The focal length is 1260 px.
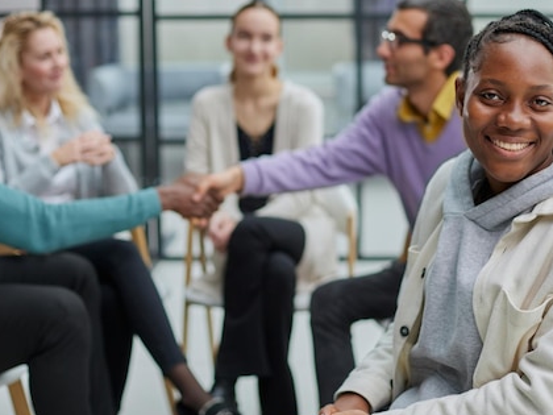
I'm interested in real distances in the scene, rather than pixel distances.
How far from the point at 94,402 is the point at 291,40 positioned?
2703mm

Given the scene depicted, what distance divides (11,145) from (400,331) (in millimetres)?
2164

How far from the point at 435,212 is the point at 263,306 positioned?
5.11ft

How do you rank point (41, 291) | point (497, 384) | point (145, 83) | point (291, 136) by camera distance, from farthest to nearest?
point (145, 83) → point (291, 136) → point (41, 291) → point (497, 384)

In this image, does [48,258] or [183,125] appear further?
[183,125]

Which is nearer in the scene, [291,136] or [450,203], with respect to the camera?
[450,203]

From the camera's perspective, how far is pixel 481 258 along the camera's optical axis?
1939 mm

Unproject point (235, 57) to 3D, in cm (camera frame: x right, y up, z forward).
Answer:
(-14, 50, 421)

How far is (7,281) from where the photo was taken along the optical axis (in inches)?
133

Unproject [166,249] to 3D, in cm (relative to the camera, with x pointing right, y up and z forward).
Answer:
(-52, -20, 592)

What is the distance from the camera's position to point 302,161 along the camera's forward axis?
11.9ft

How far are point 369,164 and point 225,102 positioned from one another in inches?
32.0

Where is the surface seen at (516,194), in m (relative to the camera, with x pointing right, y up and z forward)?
(0.37, 0.02, 1.91)

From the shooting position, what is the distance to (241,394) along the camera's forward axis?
13.7 feet

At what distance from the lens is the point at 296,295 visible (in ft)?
11.9

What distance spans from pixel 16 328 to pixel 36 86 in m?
1.39

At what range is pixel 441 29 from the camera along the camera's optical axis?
11.2 feet

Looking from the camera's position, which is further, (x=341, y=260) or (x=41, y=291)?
(x=341, y=260)

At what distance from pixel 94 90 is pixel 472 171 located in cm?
380

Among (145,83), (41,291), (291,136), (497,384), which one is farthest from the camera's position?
(145,83)

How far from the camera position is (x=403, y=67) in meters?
3.41

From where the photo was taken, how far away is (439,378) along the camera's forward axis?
2.02m

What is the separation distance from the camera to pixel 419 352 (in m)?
2.03
